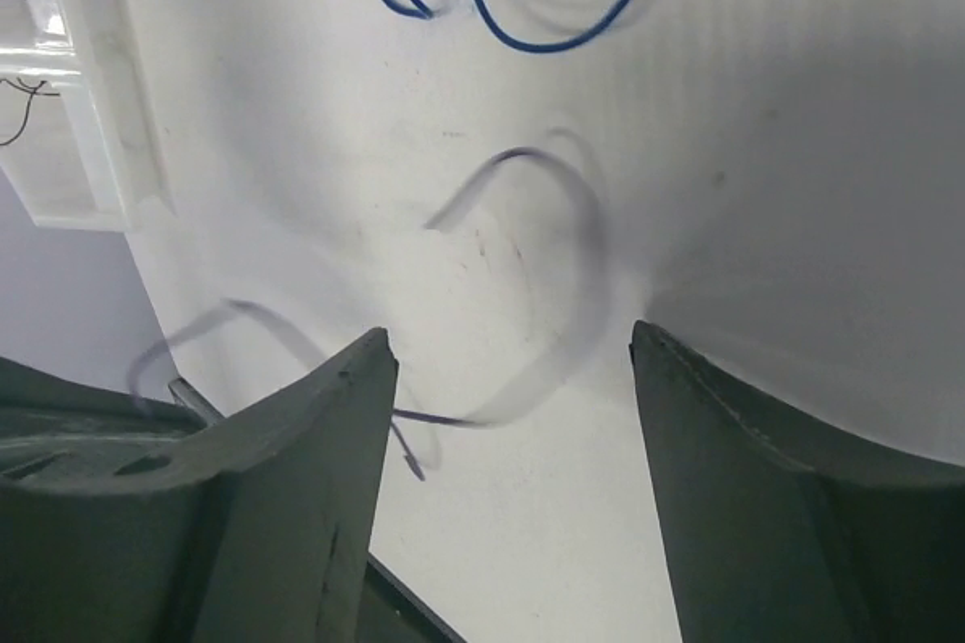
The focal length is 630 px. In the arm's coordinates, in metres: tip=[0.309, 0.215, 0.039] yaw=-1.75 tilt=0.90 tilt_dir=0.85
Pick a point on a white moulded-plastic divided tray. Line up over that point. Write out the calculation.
White moulded-plastic divided tray: at (76, 37)
Where the gripper would land: (587, 300)
Gap right in the image ≈ -0.348 m
Gap up in the image ≈ 0.040 m
Image right, in the arm's axes = (cos(yaw), sin(yaw)) = (cos(-1.75), sin(-1.75)) = (-0.178, -0.984)
Image up, in the arm's axes = (-sin(yaw), cos(yaw)) = (0.984, -0.178)
Move = gap right × image right + gap up × image up = -0.348 × (-0.178, -0.984) + 0.040 × (0.984, -0.178) = (0.101, 0.335) m
New position = tip + move = (0.309, 0.215) + (0.101, 0.335) = (0.410, 0.550) m
Distance to move = √(0.101² + 0.335²) = 0.350 m
Already lined up (within 0.02 m)? 0.350 ≥ 0.02, so no
